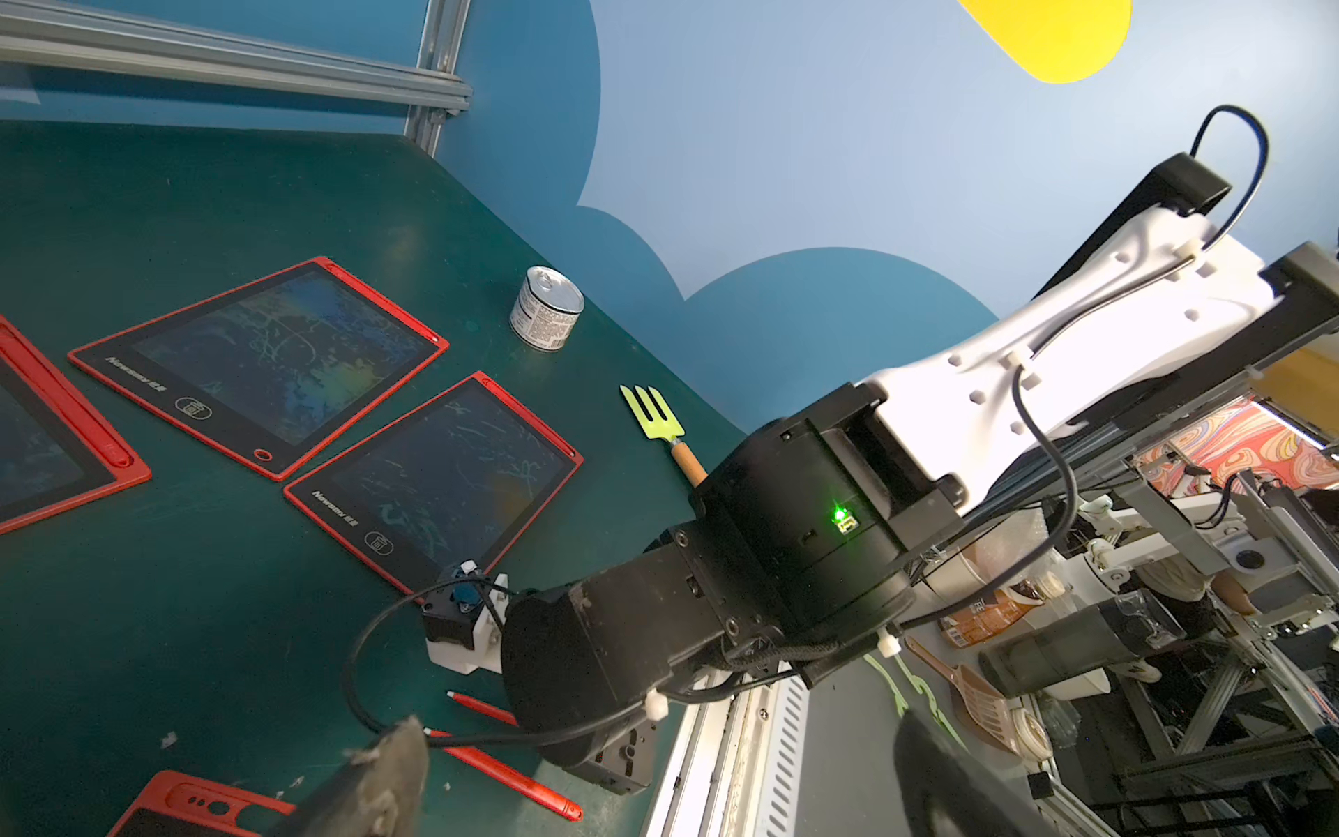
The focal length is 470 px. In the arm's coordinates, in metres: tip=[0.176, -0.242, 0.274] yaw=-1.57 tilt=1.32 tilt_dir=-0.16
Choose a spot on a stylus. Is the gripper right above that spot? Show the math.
Stylus: at (541, 794)
Where the gripper would land: below the image
Error right in the image ≈ 0.069 m
Error up in the image ≈ 0.042 m
Image right, in the arm's axes = (cos(yaw), sin(yaw)) = (cos(-1.57), sin(-1.57)) = (0.001, -1.000)
Image up, in the arm's axes = (-sin(yaw), cos(yaw)) = (1.000, 0.001)
Move = error right × image right + error up × image up = 0.069 × (0.001, -1.000) + 0.042 × (1.000, 0.001) = (0.042, -0.069) m
Target = tip + move = (0.176, -0.242) + (0.042, -0.069) = (0.218, -0.311) m
Distance to move = √(0.042² + (-0.069)²) = 0.081 m
Lined up (within 0.02 m)? 0.081 ≥ 0.02, so no
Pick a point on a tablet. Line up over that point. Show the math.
Tablet: at (267, 364)
Where the gripper would land: below the image
Error right in the image ≈ -0.210 m
Error up in the image ≈ 0.277 m
Image right, in the arm's axes = (cos(yaw), sin(yaw)) = (cos(-1.57), sin(-1.57)) = (0.001, -1.000)
Image up, in the arm's axes = (-sin(yaw), cos(yaw)) = (1.000, 0.001)
Move = error right × image right + error up × image up = -0.210 × (0.001, -1.000) + 0.277 × (1.000, 0.001) = (0.277, 0.210) m
Target = tip + move = (0.176, -0.242) + (0.277, 0.210) = (0.453, -0.032) m
Distance to move = √(0.277² + 0.210²) = 0.348 m
Lined up before the move (within 0.02 m)? 0.348 ≥ 0.02, so no
